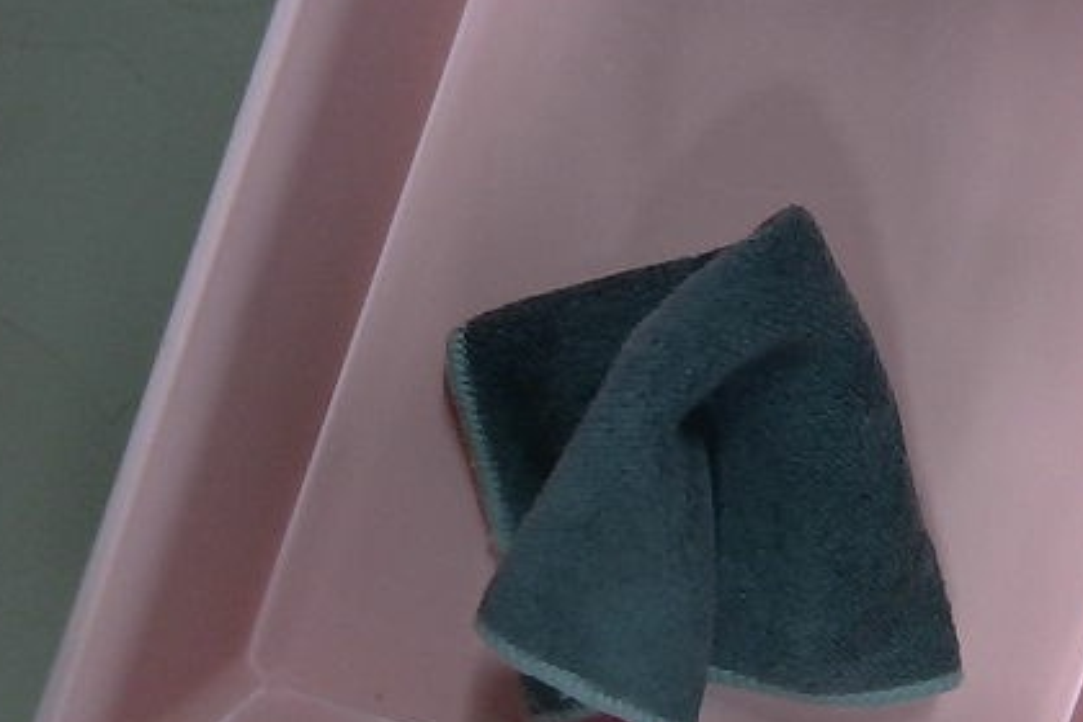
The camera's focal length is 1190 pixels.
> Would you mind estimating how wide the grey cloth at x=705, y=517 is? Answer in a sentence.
The physical width of the grey cloth at x=705, y=517 comes out to 10.1 cm.
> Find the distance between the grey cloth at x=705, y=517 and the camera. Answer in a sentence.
The camera is separated from the grey cloth at x=705, y=517 by 28.3 cm.
